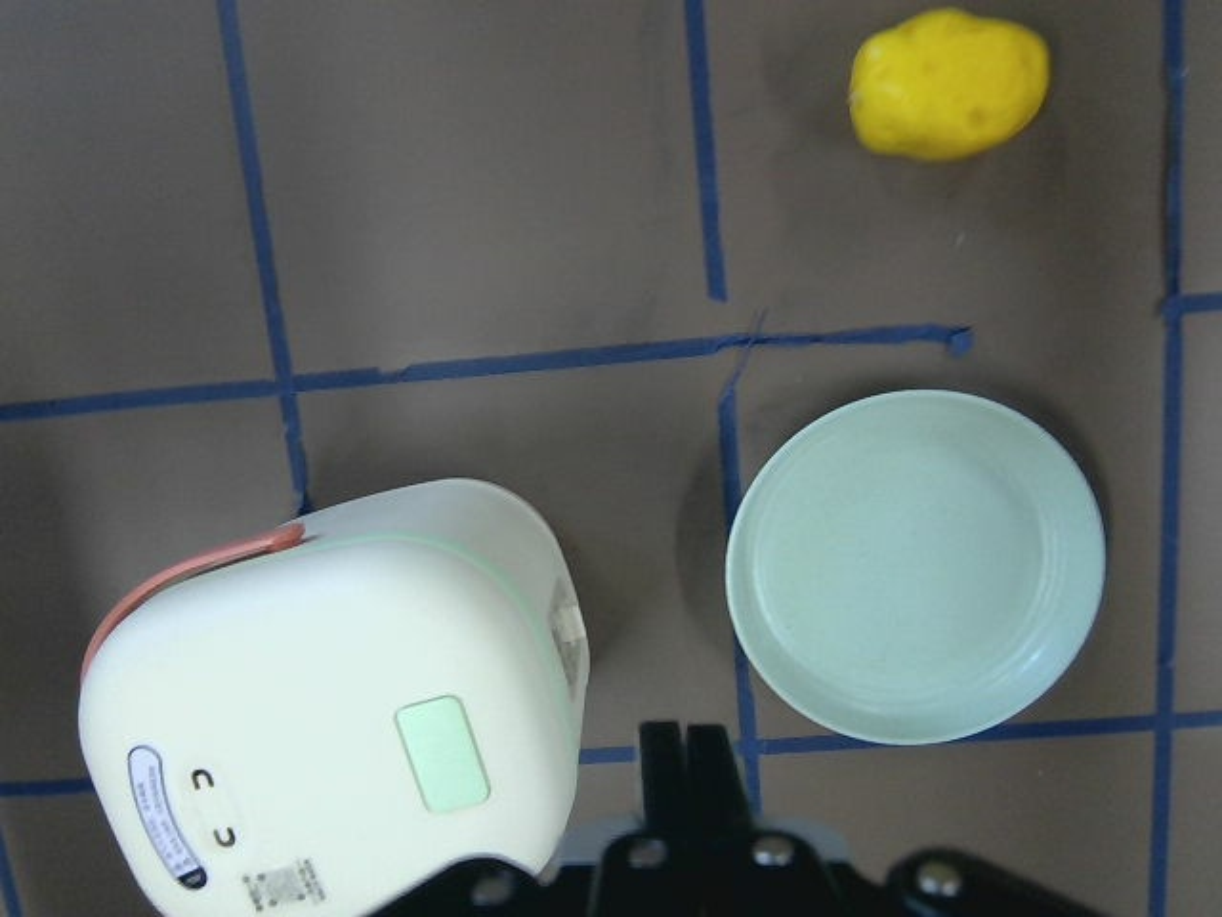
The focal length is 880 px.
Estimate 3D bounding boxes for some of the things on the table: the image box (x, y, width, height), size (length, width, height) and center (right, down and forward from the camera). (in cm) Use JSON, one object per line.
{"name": "yellow toy potato", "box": [850, 8, 200, 152], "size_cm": [8.7, 6.3, 5.4], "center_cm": [15.7, -17.5, 42.1]}
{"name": "light green plate", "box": [726, 390, 380, 355], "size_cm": [19.5, 19.5, 2.0], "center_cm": [16.5, 6.2, 48.6]}

